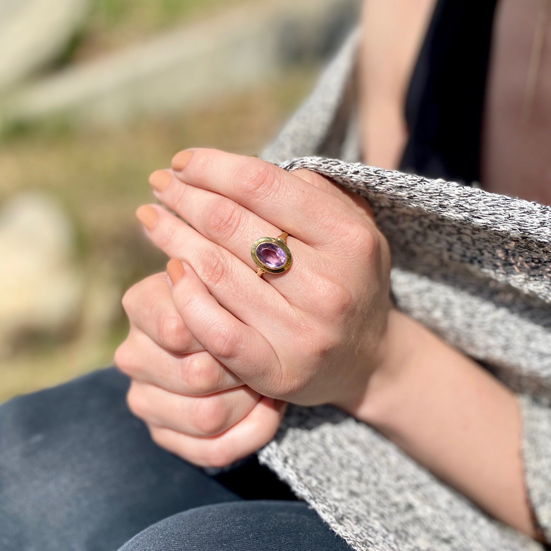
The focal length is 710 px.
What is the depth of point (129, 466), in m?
0.36
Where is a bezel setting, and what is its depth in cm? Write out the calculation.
Location: (279, 244)
Endpoints: (252, 244), (290, 266)
Size in pixels = √((290 − 252)² + (266 − 244)²) = 44 px
True size ≈ 1.7 cm
Depth = focal length × true size / size in pixels = 710 × 1.7 / 44 = 27.4 cm
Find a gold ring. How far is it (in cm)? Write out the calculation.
Location: (271, 254)
Endpoints: (256, 270), (288, 236)
Size in pixels = √((288 − 256)² + (270 − 236)²) = 47 px
True size ≈ 1.9 cm
Depth = focal length × true size / size in pixels = 710 × 1.9 / 47 = 28.7 cm
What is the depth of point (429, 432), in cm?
34.5
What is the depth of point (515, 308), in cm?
34.2
